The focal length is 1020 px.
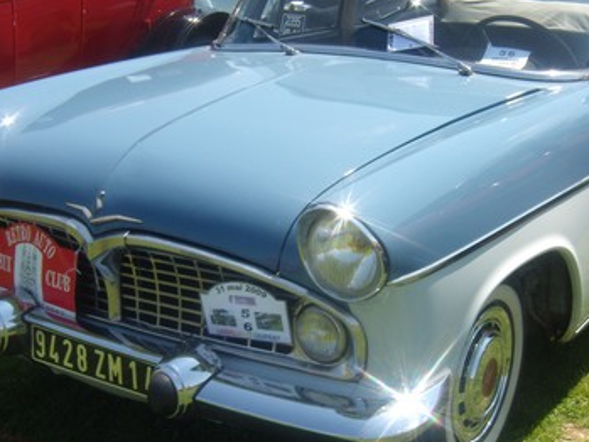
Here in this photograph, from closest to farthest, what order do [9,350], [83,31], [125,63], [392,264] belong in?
1. [392,264]
2. [9,350]
3. [125,63]
4. [83,31]

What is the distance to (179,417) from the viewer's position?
270cm

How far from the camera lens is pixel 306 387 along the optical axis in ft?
8.52

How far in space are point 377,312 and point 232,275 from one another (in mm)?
413

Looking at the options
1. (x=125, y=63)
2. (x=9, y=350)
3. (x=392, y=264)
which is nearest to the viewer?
(x=392, y=264)

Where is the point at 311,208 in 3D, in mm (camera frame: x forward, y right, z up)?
(2500, 42, 31)

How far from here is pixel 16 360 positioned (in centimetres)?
390

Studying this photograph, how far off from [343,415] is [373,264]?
39 cm

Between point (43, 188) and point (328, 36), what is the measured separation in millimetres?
1451

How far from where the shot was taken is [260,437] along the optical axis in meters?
3.32

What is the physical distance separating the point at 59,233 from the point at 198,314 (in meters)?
0.51

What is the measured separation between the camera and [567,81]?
135 inches

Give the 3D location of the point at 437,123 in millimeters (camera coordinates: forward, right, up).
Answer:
(2969, 419, 283)

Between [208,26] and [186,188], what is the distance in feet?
11.8

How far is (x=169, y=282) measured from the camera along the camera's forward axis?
9.28ft

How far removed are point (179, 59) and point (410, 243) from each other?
184 centimetres

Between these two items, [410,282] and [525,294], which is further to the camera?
[525,294]

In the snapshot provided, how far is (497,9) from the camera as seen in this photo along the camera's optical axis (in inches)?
144

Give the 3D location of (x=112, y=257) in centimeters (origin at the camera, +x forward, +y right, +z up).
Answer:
(283, -51, -10)

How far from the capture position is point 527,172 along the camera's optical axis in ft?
9.74

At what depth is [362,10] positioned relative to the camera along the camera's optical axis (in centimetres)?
388

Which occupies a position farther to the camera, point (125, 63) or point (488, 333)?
point (125, 63)

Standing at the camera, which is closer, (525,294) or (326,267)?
(326,267)
